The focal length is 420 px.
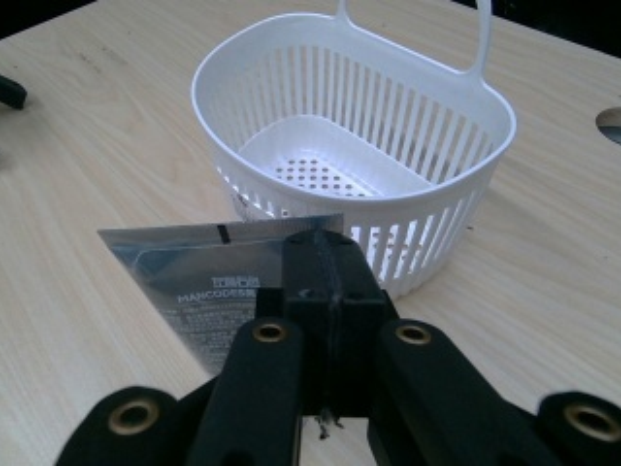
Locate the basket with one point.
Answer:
(356, 146)

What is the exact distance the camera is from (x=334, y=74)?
0.890ft

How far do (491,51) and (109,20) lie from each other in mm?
421

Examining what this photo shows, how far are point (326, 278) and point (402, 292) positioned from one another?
0.543 feet

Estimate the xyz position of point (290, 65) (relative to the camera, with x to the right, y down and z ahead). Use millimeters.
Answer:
(-14, -110, 275)

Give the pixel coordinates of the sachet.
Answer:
(224, 278)

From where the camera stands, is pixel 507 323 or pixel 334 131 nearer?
pixel 507 323

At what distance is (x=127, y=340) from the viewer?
0.24m

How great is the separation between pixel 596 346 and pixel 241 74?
249 mm

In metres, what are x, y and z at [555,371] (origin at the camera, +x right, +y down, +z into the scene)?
(0.124, 0.071, 0.224)

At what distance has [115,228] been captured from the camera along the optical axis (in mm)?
287

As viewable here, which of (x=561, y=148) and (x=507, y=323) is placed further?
(x=561, y=148)

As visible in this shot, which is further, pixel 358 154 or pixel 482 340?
pixel 358 154

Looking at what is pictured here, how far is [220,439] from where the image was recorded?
5.0cm

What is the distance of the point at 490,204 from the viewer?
0.961ft

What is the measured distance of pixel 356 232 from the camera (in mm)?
186

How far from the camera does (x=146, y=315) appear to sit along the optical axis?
24.5 cm

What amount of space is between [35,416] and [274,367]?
0.22 metres

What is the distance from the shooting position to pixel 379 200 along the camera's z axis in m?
0.16
